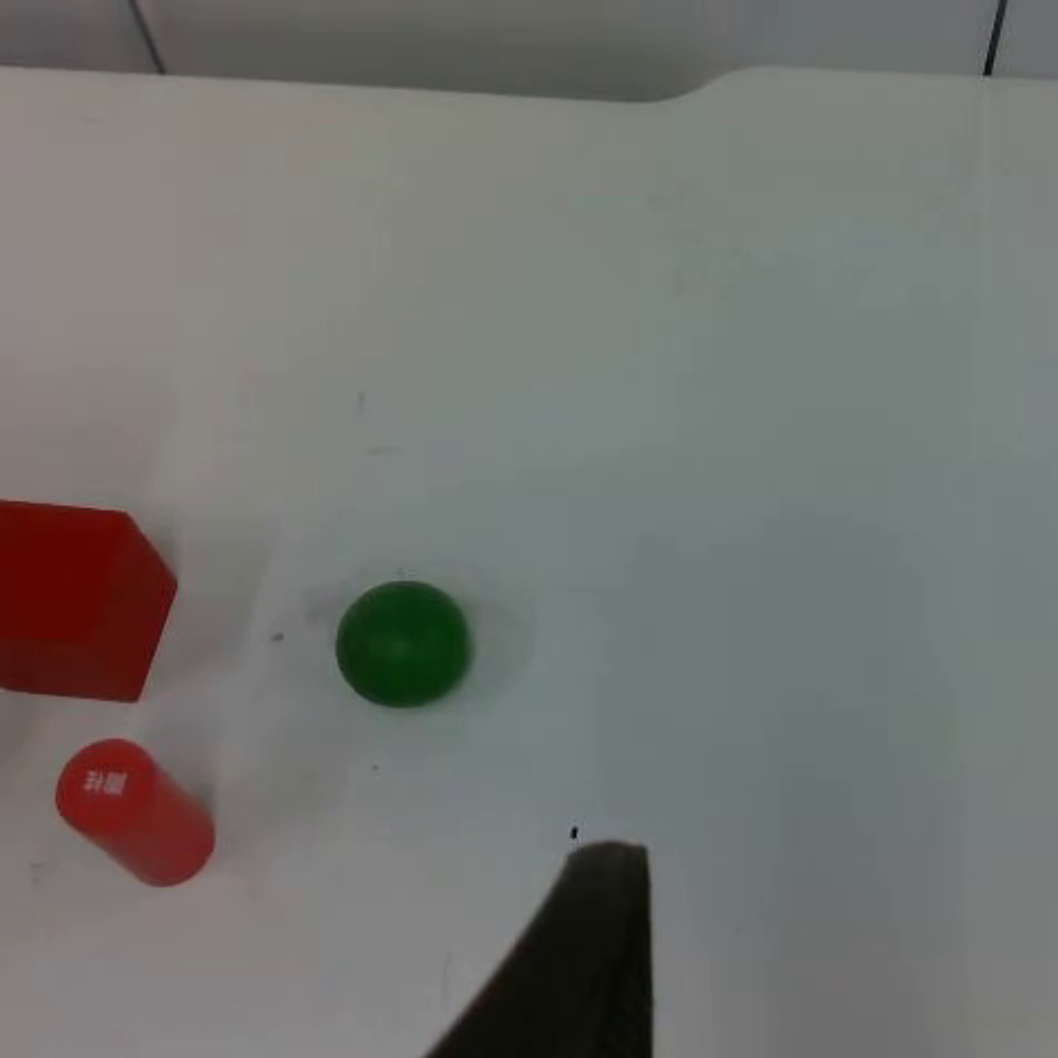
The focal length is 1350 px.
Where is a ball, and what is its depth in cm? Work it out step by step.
Location: (402, 644)
Endpoints: (336, 644), (473, 644)
Span in the image = 473 - 336 = 137 px
Physical span ≈ 4.5 cm
Depth = focal length * physical span / span in the image = 1350 * 4.5 / 137 = 44.3 cm
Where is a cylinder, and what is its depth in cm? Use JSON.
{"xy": [134, 815], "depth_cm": 39.3}
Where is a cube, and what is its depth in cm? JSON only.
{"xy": [78, 602], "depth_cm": 43.7}
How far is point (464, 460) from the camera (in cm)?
52.5
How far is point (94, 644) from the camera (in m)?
0.44
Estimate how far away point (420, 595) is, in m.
0.45
